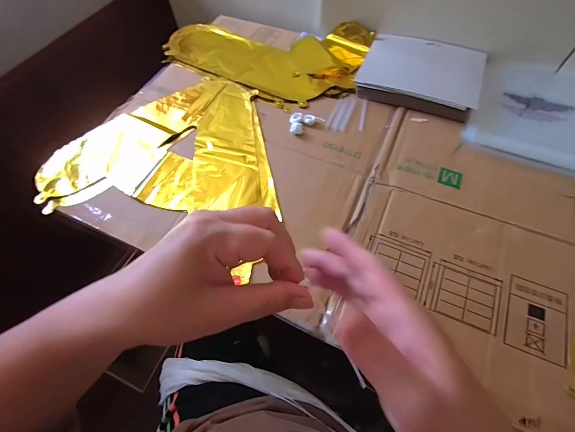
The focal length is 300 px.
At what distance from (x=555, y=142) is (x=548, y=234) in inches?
6.96

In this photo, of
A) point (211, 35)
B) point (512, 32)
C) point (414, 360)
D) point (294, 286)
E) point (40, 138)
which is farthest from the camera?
point (40, 138)

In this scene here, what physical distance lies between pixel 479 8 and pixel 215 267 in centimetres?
72.2

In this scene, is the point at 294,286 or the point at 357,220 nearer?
the point at 294,286

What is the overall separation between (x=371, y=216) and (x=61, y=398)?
1.283ft

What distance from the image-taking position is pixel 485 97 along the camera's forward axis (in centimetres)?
54.4

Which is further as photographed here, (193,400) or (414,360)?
(193,400)

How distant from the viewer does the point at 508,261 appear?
0.406m

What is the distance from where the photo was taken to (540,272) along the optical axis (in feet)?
1.304

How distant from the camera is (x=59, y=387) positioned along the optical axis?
227 millimetres

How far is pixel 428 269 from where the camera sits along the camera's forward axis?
40.2cm

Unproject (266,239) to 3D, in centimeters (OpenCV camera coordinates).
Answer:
(-1.2, 1.4, 17.9)

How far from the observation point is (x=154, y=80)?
2.104 ft

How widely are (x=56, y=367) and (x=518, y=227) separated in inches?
21.11

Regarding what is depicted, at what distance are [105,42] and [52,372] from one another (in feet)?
3.204

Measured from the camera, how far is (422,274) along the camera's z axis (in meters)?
0.400

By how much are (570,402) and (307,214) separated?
36.1 cm

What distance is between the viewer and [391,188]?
0.465 metres

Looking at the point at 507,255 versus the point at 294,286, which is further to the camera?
the point at 507,255

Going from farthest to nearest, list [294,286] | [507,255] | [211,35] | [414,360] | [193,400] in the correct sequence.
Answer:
[211,35], [193,400], [507,255], [294,286], [414,360]

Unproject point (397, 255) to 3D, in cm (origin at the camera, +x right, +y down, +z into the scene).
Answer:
(15.0, 5.3, 41.3)

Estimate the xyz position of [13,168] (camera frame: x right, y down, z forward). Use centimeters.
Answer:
(-75.2, -13.0, 83.5)

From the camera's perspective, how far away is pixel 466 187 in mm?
463
